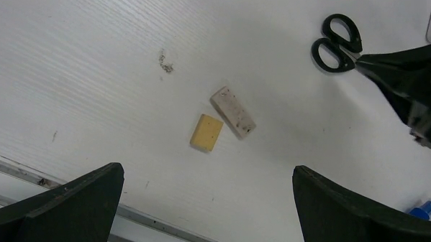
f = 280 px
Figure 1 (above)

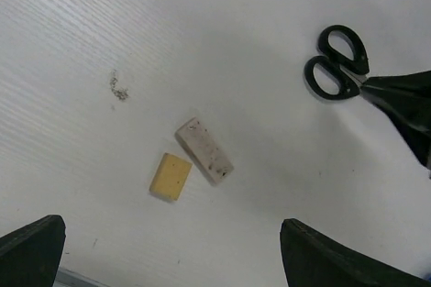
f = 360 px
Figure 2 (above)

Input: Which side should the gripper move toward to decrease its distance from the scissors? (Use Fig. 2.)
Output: right
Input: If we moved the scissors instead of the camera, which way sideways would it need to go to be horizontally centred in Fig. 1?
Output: left
